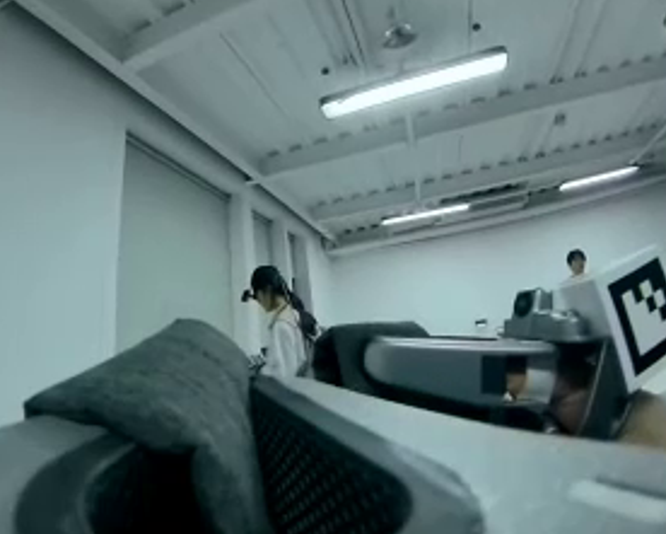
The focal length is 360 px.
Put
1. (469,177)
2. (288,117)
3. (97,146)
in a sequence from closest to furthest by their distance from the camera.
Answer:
(97,146)
(288,117)
(469,177)

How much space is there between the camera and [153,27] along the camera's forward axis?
1547 mm

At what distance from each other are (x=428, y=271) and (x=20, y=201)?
15.075ft

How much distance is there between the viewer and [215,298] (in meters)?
2.991

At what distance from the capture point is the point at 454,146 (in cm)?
376.8

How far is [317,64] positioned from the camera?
2257 mm

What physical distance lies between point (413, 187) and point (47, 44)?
13.501 ft

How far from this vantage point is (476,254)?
192.00 inches

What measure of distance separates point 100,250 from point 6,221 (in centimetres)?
53.9

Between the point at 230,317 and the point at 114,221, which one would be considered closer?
the point at 114,221

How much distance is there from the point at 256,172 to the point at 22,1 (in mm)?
2506

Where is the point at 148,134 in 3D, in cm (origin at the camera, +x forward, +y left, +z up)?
(212.8, 122.8, 89.1)

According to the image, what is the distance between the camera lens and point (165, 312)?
7.490ft

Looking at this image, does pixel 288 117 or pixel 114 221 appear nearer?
pixel 114 221

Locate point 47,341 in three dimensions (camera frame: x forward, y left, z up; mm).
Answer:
(1239, 1171, -366)

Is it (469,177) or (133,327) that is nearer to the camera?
(133,327)

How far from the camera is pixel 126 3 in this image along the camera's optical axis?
1385 millimetres

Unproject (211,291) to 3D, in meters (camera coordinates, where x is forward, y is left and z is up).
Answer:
(2.931, 1.000, -0.220)

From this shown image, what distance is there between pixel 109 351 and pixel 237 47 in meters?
1.935

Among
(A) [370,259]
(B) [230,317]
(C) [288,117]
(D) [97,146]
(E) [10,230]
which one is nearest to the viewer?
(E) [10,230]

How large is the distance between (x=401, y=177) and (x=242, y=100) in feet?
7.849

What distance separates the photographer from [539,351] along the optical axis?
0.189 m

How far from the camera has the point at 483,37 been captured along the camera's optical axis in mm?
2227
